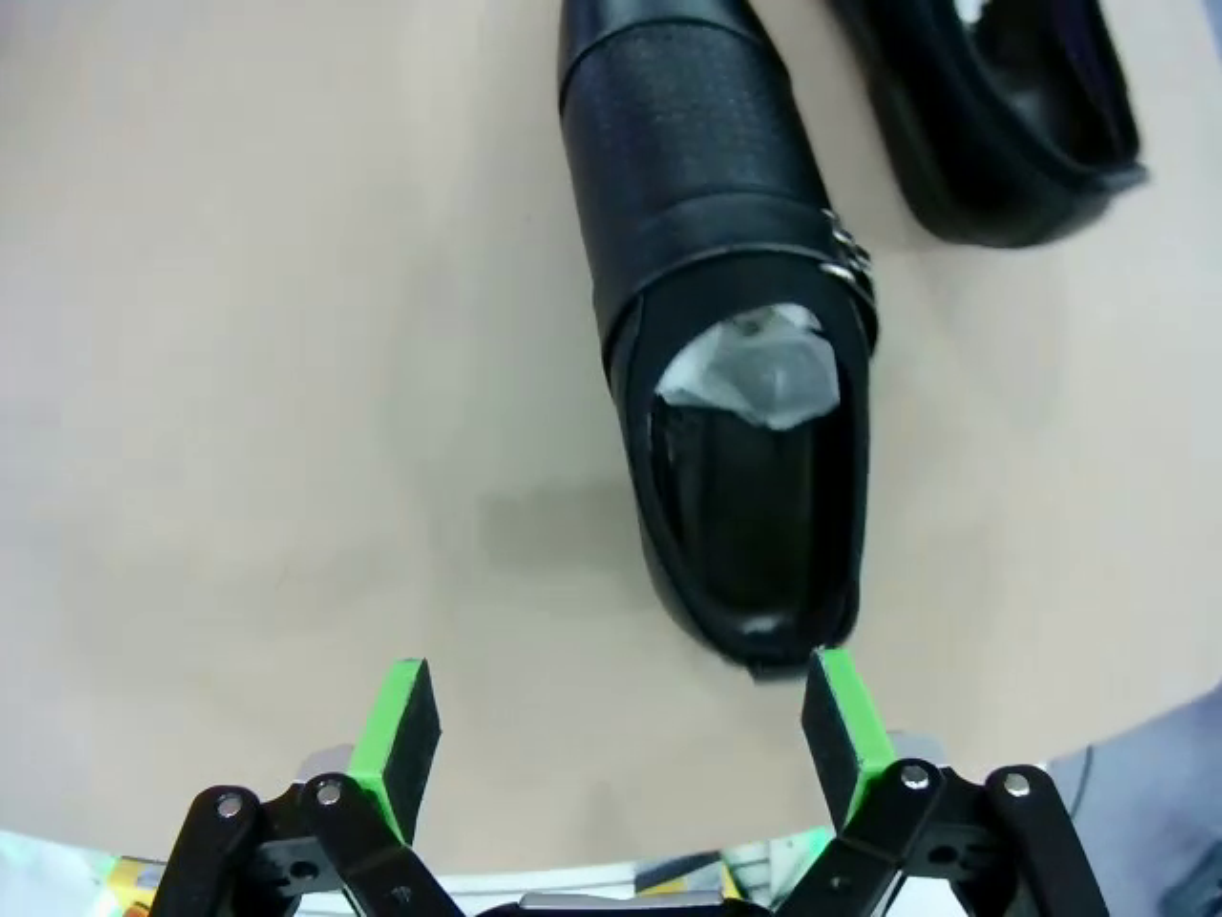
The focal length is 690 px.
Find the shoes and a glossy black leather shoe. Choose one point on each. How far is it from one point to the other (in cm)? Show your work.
Shoes: pixel (697, 172), depth ≈ 17.7 cm
Glossy black leather shoe: pixel (736, 383), depth ≈ 17.7 cm
Gap across the image ≈ 6.0 cm
Depth gap = 17.7 - 17.7 = 0.0 cm
Distance = √(gap across the image² + depth gap²) = √(6.0² + 0.0²) = 6.0 cm
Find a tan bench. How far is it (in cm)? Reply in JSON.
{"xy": [289, 383], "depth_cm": 25.7}
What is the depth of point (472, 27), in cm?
22.9
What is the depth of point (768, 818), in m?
0.310
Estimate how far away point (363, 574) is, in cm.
27.5
